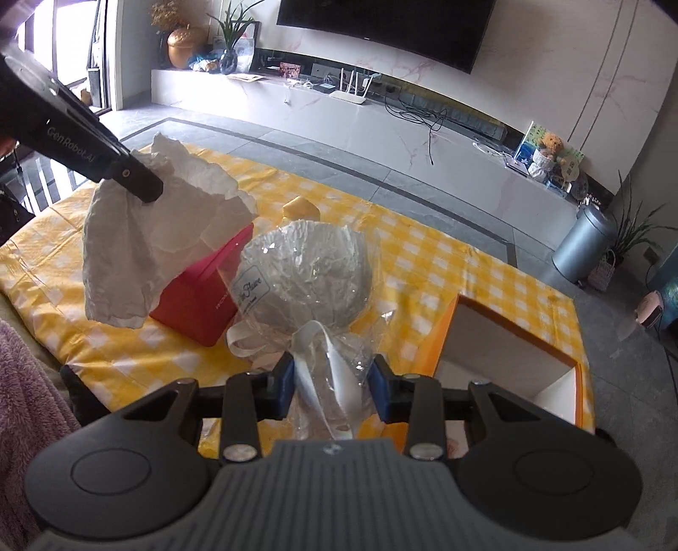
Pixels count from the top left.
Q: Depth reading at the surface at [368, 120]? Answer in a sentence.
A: Its depth is about 156.6 cm.
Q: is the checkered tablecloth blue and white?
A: no, it's yellow and white
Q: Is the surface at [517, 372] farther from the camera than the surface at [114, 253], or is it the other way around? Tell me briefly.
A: The surface at [517, 372].
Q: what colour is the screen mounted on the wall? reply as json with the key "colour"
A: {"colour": "black"}
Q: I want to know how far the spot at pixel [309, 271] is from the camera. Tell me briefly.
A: Depth: 12.6 cm.
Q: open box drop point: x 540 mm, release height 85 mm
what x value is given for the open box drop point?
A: the x value for the open box drop point is 540 mm.
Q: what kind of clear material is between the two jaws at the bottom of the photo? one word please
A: plastic
